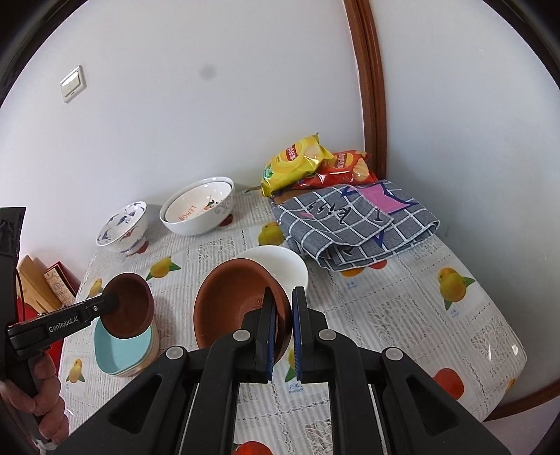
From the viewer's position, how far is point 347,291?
30.2 cm

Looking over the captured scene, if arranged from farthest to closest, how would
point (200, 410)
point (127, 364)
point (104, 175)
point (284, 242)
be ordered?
point (104, 175) → point (284, 242) → point (127, 364) → point (200, 410)

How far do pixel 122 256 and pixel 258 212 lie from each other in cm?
40.3

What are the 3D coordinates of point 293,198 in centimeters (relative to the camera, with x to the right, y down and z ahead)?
(1.8, -7.9, 42.6)

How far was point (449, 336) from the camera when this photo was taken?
0.21 metres

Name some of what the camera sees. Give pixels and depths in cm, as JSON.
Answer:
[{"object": "blue plate", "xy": [119, 354], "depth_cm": 24.8}, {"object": "terracotta bowl", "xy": [235, 305], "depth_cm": 12.9}, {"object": "white bowl", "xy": [291, 266], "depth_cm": 29.5}]

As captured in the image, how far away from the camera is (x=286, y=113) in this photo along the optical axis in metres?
0.51

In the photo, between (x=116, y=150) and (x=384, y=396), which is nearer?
(x=384, y=396)

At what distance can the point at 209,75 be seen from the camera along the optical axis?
1.297 ft

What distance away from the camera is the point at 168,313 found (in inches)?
12.61

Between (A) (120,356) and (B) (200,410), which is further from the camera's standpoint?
(A) (120,356)

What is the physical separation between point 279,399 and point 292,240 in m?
0.25

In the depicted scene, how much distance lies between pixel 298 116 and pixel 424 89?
0.34 metres

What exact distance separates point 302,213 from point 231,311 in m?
0.29

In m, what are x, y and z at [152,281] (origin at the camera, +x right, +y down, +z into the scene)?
(-0.272, 0.089, 0.379)

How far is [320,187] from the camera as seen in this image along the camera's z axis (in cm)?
49.6

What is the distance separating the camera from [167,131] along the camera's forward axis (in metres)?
0.45

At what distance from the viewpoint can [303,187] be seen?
0.51 meters
